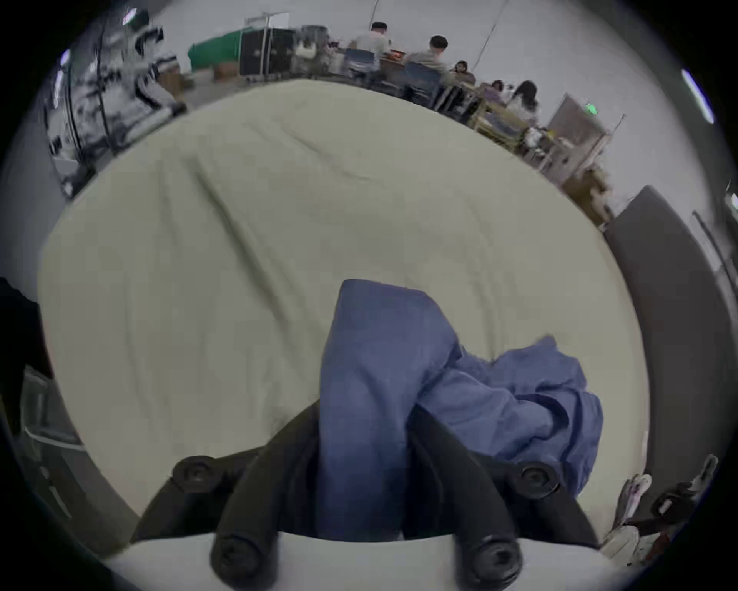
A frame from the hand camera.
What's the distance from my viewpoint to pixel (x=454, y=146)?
51.8 centimetres
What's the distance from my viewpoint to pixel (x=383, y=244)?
24.8 centimetres
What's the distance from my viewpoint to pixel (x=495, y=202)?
38.5 centimetres
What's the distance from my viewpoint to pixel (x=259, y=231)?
21.9 centimetres
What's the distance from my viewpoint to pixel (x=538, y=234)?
38.1 centimetres
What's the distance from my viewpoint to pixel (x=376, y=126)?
45.1 centimetres
